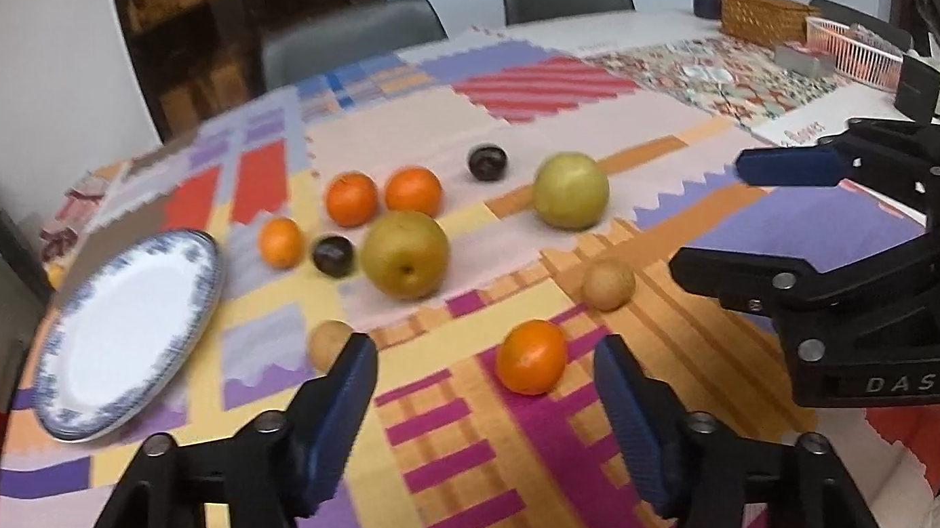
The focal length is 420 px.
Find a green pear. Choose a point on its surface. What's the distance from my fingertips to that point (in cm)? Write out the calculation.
Where the fingertips would meet: at (484, 343), depth ≈ 13.1 cm
Green pear: at (570, 189), depth ≈ 24.2 cm
Ahead = object depth - fingertip depth = 24.2 - 13.1 = 11.1 cm
Right of the fingertips ≈ 5.0 cm
Down from the fingertips ≈ -6.2 cm
Distance = √(ahead² + right² + down²) = √(11.1² + 5.0² + (-6.2)²) = 13.7 cm
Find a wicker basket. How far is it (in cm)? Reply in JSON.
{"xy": [765, 16], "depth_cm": 58.6}
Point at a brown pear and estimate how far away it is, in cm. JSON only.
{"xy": [405, 253], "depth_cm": 20.5}
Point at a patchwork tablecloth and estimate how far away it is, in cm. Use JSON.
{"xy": [490, 486], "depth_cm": 14.5}
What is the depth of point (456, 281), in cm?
23.8
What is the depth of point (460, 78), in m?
0.532
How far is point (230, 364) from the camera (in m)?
0.201
